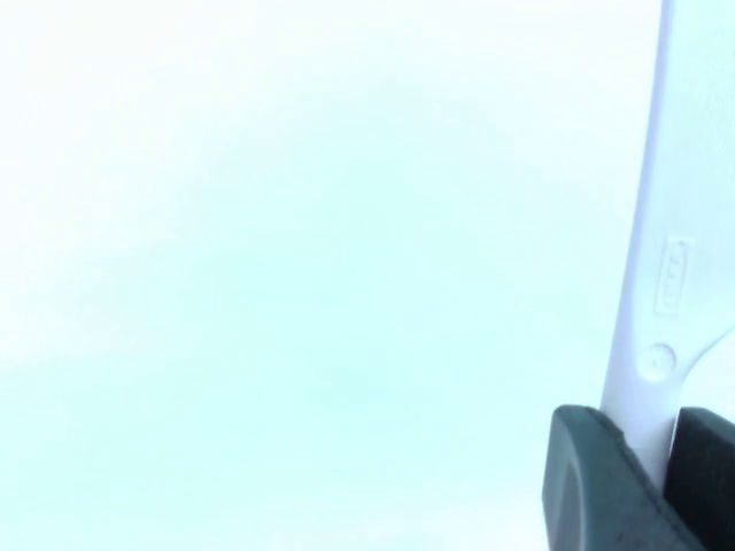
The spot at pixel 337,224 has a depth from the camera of 31.8 centimetres.
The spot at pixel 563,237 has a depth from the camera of 34.8 centimetres.
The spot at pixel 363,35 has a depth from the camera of 30.8 centimetres.
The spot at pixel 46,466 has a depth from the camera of 27.6 centimetres.
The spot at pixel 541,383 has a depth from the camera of 36.7 centimetres.
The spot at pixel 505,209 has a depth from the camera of 33.9 centimetres.
